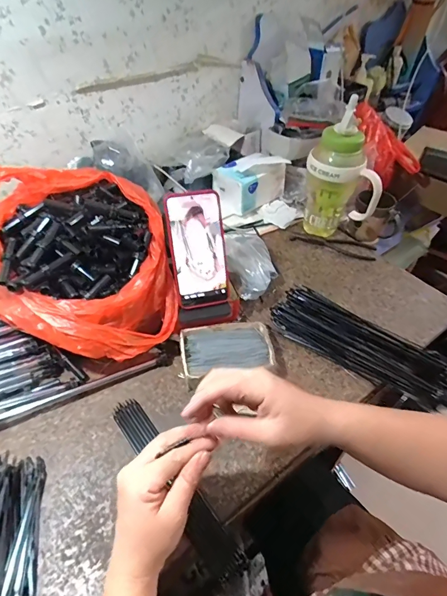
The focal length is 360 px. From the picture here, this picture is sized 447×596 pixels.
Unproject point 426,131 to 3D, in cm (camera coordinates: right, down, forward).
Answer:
(66.8, -54.9, 117.4)

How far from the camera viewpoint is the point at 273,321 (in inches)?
23.43

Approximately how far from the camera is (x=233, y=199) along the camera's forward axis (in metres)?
0.775

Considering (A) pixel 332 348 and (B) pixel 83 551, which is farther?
(A) pixel 332 348

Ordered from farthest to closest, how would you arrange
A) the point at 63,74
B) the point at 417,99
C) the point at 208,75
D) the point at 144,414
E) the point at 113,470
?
the point at 417,99 → the point at 208,75 → the point at 63,74 → the point at 144,414 → the point at 113,470

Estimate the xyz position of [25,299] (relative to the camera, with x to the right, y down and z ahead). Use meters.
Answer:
(-0.256, 0.003, 0.462)

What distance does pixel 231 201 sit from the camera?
30.82 inches

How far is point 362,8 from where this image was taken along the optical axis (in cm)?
100.7

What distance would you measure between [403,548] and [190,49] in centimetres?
94.9

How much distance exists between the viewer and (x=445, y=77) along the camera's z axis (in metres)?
1.180

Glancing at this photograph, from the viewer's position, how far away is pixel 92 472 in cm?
42.7

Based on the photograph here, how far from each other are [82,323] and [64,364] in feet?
0.284

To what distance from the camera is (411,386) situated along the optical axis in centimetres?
51.3

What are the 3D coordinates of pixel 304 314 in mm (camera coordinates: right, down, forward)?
(134, 28, 592)

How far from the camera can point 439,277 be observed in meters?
1.497

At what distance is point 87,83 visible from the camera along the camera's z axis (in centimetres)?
65.5

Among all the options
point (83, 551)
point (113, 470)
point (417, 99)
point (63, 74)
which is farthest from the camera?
point (417, 99)

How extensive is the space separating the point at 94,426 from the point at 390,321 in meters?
0.496

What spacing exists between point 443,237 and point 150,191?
48.51 inches

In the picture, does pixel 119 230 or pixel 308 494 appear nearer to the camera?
pixel 119 230

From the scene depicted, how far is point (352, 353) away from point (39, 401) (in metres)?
0.454

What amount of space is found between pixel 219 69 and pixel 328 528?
35.62 inches

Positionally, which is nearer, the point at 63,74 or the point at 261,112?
the point at 63,74
